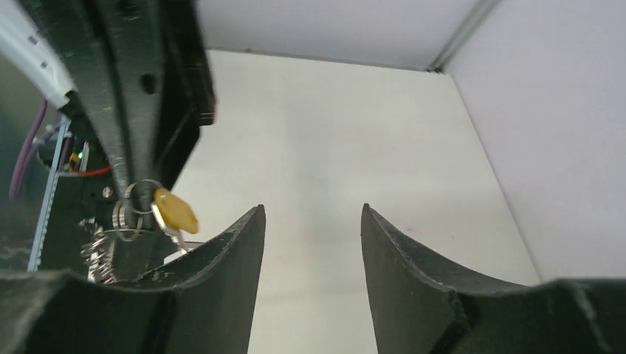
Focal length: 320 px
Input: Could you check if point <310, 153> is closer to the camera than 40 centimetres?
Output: No.
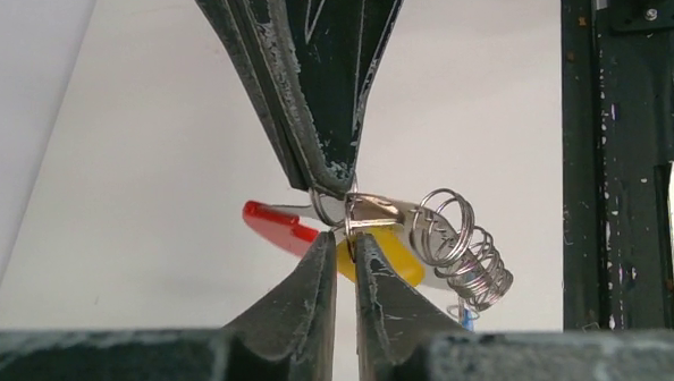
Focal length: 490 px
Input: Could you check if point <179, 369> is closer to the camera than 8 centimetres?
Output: Yes.
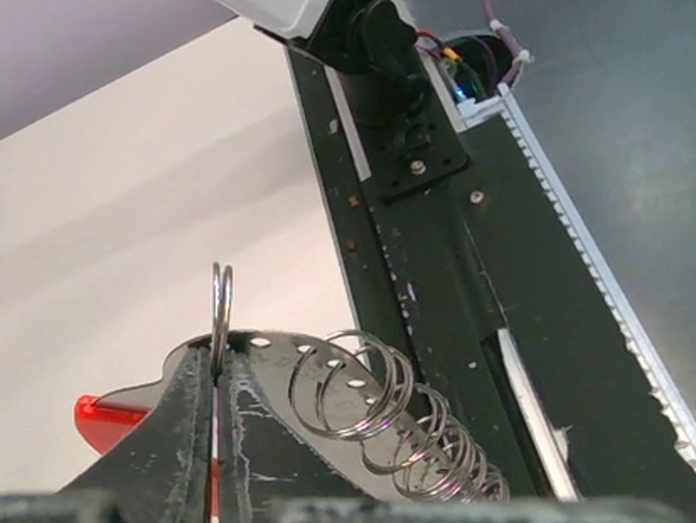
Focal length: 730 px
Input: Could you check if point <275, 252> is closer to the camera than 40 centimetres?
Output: No.
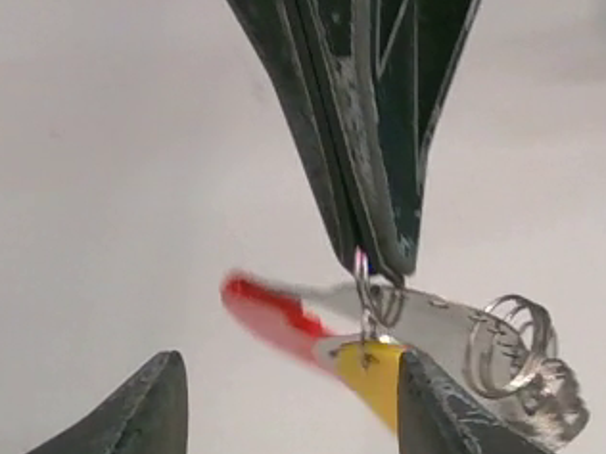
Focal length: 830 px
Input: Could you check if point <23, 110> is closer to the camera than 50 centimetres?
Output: No.
